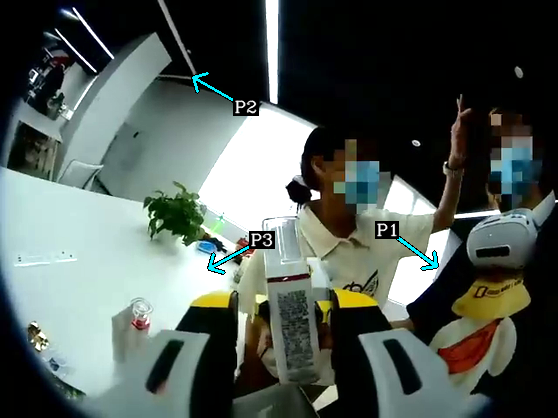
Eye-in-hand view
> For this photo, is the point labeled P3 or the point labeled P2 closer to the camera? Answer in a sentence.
Between the point labeled P3 and the point labeled P2, the one closer to the camera is the point labeled P3.
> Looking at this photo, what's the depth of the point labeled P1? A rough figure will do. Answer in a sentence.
From the viewpoint of this photo, the point labeled P1 is 2475 millimeters away.
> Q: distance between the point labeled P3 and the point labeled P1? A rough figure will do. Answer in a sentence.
The actual distance between the point labeled P3 and the point labeled P1 is close to 3757 millimeters.
